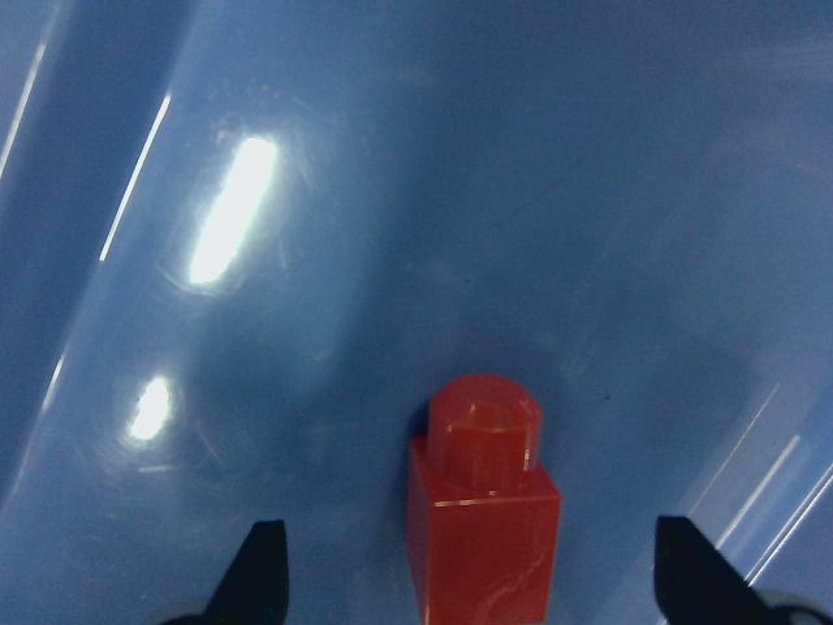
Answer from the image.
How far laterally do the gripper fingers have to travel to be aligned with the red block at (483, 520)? Right 3mm
